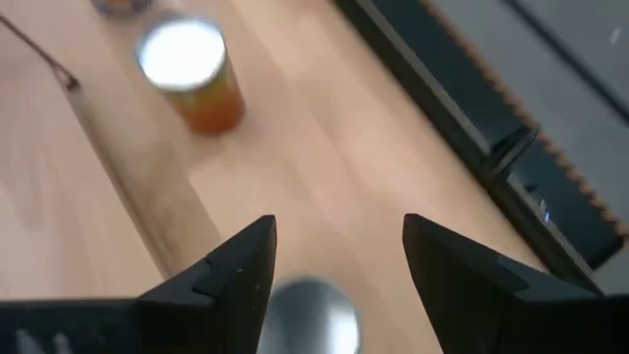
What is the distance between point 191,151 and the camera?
1.044ft

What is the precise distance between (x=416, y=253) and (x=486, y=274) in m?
0.032

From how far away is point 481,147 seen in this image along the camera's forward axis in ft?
1.039

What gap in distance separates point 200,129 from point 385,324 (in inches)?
9.84

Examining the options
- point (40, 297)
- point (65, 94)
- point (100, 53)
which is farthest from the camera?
point (100, 53)

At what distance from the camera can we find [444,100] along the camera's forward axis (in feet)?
1.094

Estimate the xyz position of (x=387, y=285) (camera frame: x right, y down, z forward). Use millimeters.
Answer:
(70, 101, 295)

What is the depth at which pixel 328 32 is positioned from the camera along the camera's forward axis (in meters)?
0.365

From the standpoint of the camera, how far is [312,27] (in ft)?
1.200

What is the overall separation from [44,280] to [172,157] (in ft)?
0.456

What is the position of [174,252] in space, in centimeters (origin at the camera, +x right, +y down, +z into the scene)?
(-12.6, 6.9, 29.2)

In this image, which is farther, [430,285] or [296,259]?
[296,259]

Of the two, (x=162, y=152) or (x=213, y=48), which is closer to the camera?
(x=213, y=48)

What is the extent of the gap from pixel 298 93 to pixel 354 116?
0.064 meters

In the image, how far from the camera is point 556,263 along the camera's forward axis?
11.72 inches

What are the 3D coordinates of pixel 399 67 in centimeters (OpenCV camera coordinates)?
(9.5, -11.9, 34.7)

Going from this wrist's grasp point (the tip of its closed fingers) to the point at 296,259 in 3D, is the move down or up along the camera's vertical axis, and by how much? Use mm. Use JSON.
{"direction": "down", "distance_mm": 58}

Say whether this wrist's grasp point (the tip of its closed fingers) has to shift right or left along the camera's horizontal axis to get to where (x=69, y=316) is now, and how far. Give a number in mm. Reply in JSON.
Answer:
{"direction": "left", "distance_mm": 37}

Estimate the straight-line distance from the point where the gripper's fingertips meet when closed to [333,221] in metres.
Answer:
0.200

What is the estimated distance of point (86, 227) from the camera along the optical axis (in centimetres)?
25.0

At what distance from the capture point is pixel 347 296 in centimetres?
29.0

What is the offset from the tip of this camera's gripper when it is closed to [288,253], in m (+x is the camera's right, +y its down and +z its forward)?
(-0.033, 0.052, 0.189)

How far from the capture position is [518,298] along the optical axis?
0.187ft

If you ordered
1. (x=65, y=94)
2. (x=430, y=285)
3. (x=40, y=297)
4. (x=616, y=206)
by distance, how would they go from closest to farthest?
1. (x=430, y=285)
2. (x=40, y=297)
3. (x=65, y=94)
4. (x=616, y=206)

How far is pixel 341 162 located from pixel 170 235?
0.177 metres

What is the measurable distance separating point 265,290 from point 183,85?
19.1 cm

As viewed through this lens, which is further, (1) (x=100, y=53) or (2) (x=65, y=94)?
(1) (x=100, y=53)
